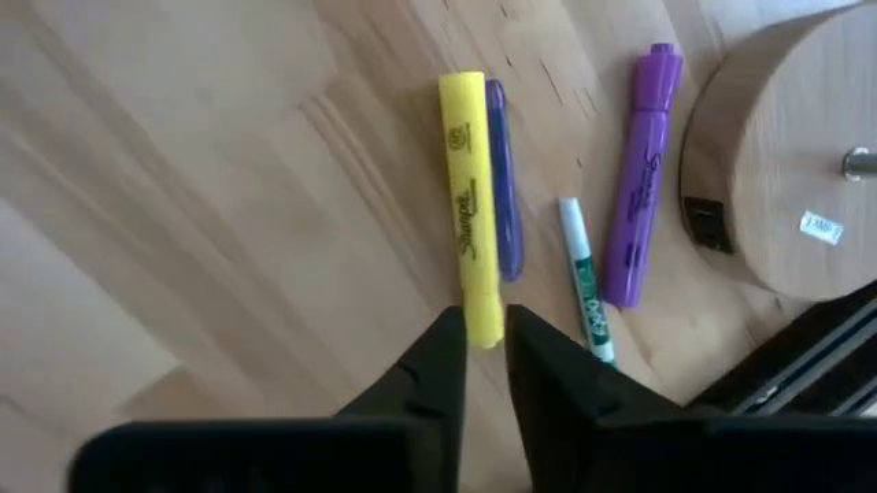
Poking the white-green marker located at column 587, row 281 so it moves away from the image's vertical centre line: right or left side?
Left
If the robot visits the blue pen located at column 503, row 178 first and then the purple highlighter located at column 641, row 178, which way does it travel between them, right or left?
Right
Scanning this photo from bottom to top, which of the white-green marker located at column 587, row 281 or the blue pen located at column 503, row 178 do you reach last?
The blue pen
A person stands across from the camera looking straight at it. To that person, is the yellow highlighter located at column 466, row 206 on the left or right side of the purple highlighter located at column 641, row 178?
Right
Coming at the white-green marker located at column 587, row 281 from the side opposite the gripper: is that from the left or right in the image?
Right
